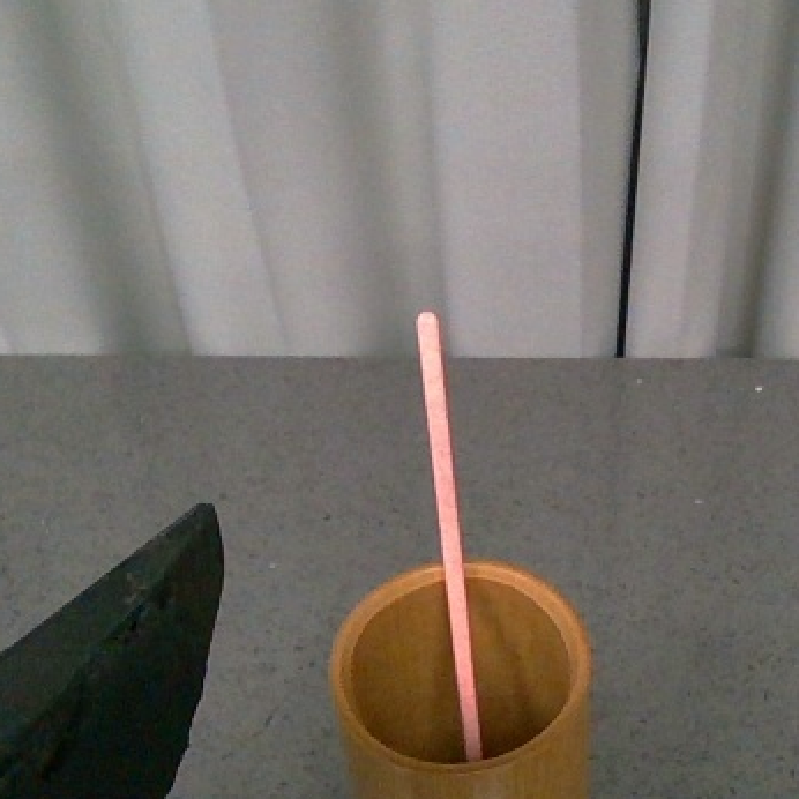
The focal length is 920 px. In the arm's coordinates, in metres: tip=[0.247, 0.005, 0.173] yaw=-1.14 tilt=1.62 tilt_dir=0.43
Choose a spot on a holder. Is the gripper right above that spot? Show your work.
Holder: pixel (463, 742)
Going straight down, the gripper lands: below the picture
Error right in the picture ≈ -0.031 m
Error up in the picture ≈ 0.153 m
Picture right, in the arm's axes = (cos(yaw), sin(yaw)) = (cos(-1.14), sin(-1.14)) = (0.418, -0.909)
Picture up, in the arm's axes = (-sin(yaw), cos(yaw)) = (0.909, 0.418)
Move = error right · picture right + error up · picture up = -0.031 · (0.418, -0.909) + 0.153 · (0.909, 0.418) = (0.126, 0.092) m
Target = tip + move = (0.247, 0.005) + (0.126, 0.092) = (0.373, 0.097) m
Distance to move = √(0.126² + 0.092²) = 0.156 m
Lined up (within 0.02 m)? 0.156 ≥ 0.02, so no
